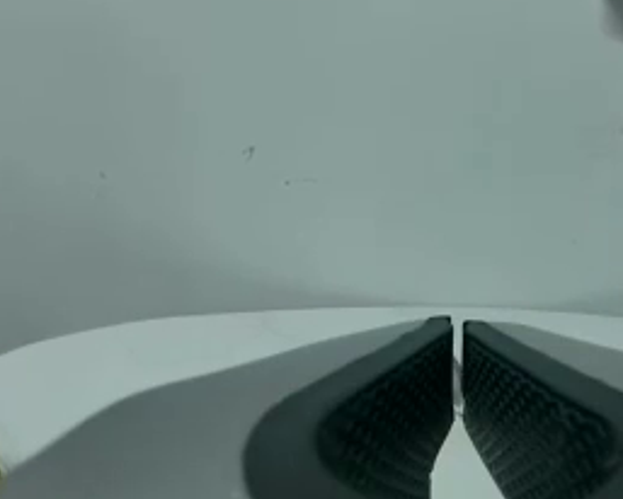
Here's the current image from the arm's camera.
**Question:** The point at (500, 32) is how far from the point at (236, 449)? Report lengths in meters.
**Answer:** 0.537 m

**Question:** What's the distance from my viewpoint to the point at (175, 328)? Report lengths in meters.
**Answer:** 0.528 m

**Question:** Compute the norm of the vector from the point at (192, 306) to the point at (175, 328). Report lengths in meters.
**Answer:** 0.115 m

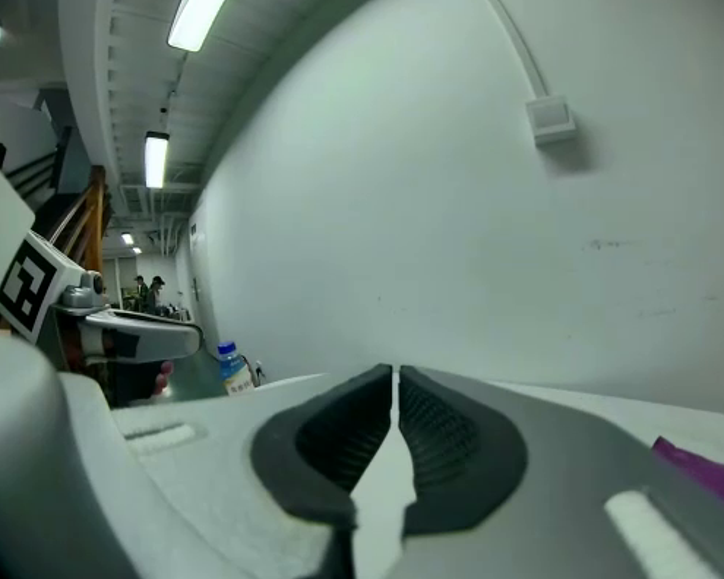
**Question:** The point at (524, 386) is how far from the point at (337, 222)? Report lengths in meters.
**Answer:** 0.755 m

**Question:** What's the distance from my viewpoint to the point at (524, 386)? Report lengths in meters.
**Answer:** 0.429 m

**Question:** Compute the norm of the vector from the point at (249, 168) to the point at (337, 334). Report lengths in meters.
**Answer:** 1.246 m

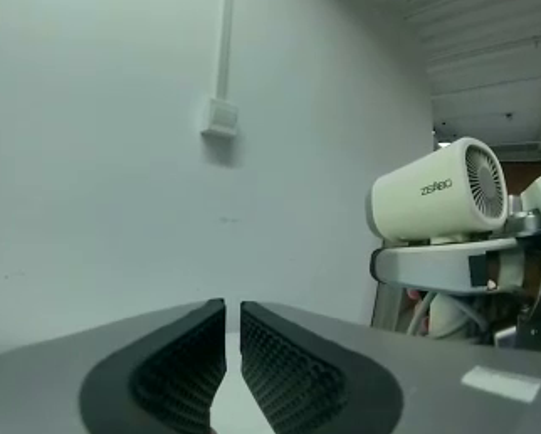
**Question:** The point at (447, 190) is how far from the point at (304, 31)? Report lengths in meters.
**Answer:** 1.005 m

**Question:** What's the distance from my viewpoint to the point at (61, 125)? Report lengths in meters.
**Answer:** 0.403 m

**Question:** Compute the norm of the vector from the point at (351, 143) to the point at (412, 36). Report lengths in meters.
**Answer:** 1.597 m

